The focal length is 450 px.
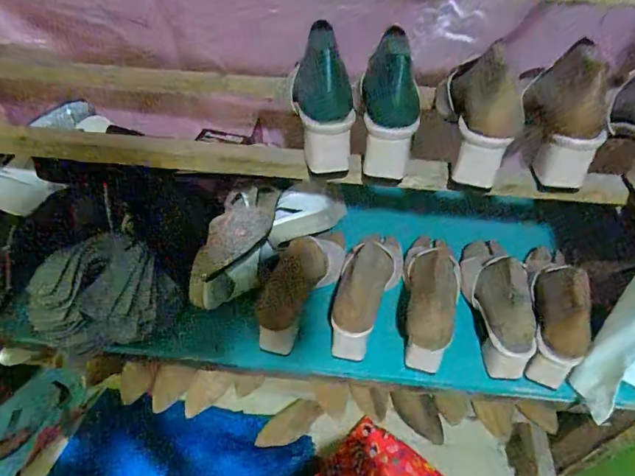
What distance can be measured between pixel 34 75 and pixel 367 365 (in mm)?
751

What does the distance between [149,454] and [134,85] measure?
0.865m

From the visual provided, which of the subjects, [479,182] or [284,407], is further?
[284,407]

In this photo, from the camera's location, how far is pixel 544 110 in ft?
1.530

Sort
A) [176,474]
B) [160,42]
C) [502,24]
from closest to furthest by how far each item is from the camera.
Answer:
[502,24] → [160,42] → [176,474]

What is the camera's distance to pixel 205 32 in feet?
2.436

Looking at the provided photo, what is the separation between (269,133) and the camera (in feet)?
2.944

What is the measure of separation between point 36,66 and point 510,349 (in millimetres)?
865

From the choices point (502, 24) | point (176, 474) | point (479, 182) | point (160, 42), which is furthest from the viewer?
point (176, 474)

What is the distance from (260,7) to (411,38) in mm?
237

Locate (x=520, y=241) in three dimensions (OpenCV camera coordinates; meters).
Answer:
(0.342, 0.006, 0.757)

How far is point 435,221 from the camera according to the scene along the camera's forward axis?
78.4 cm

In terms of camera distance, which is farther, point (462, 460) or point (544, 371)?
point (462, 460)

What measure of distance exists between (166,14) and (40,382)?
0.983 m

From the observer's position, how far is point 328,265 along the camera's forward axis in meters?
0.671

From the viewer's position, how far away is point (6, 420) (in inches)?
44.09

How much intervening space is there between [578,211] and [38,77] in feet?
3.069

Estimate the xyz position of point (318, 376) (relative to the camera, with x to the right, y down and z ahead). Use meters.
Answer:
(0.002, 0.191, 0.620)

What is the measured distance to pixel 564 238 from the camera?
729 millimetres

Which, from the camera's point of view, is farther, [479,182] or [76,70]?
[76,70]

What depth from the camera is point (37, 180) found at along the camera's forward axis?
717 mm

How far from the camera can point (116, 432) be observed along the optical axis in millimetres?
1114

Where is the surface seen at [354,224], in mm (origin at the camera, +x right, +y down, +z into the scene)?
(64, -23, 773)
